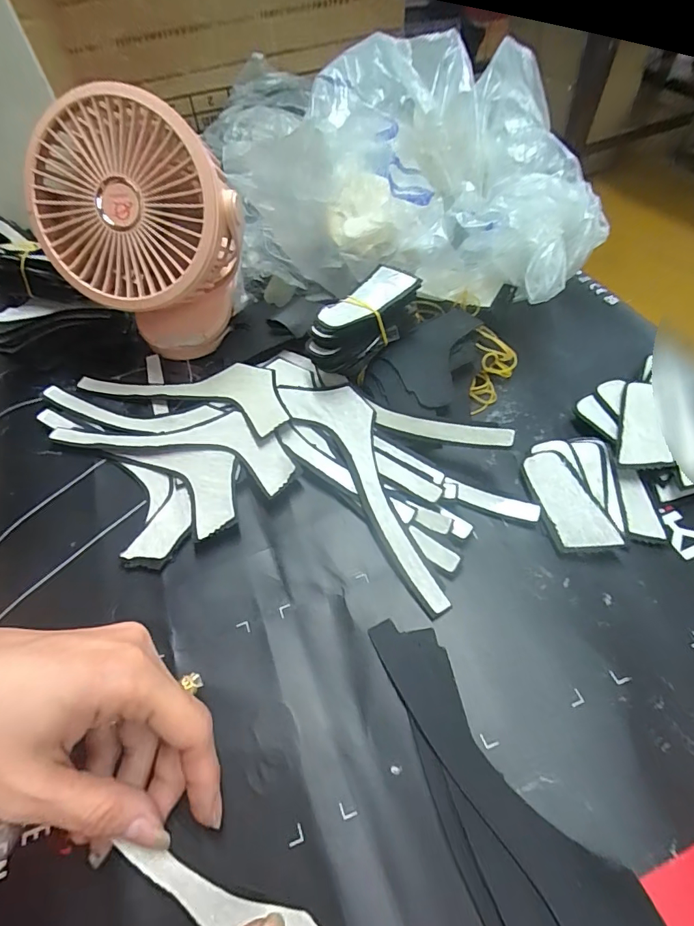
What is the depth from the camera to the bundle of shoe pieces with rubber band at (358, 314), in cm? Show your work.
Edges: (317, 367), (419, 278)
Actual size parallel to the image plane ≈ 9.5 cm
Size in the image = √((419 - 317)² + (367 - 278)²) = 135 px
Focal length ≈ 450 px
Depth = focal length × actual size / size in the image = 450 × 9.5 / 135 = 31.7 cm
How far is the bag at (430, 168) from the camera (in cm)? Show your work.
Edges: (223, 171), (583, 173)
Actual size parallel to the image plane ≈ 27.5 cm
Size in the image = √((583 - 223)² + (173 - 171)²) = 360 px
Depth = focal length × actual size / size in the image = 450 × 27.5 / 360 = 34.4 cm
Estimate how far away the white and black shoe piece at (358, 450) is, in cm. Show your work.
Edges: (295, 389), (449, 609)
Actual size parallel to the image plane ≈ 17.2 cm
Size in the image = √((449 - 295)² + (609 - 389)²) = 269 px
Depth = focal length × actual size / size in the image = 450 × 17.2 / 269 = 28.8 cm
